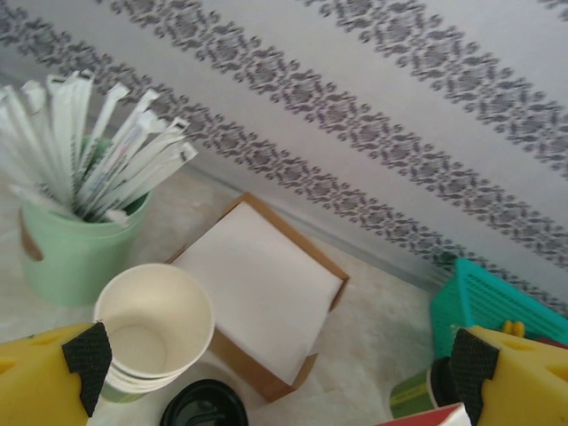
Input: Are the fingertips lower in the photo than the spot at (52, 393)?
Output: No.
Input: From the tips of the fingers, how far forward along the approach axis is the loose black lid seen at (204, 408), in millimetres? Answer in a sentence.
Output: Projected onto the approach axis, the distance from the fingertips to the loose black lid seen at (204, 408) comes to 168 mm.
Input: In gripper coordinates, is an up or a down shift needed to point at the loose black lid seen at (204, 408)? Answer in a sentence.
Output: In gripper coordinates, pointing straight at the loose black lid seen at (204, 408) requires the gripper to move down.
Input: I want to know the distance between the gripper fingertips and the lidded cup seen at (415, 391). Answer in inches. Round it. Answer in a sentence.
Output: The distance separating the lidded cup seen at (415, 391) from the fingertips is 17 in.
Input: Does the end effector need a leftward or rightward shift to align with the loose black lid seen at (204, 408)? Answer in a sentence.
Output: The lateral correction needed for the loose black lid seen at (204, 408) is to the left.
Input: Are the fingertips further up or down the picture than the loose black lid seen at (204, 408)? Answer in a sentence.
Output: In the picture, the fingertips appear further up.
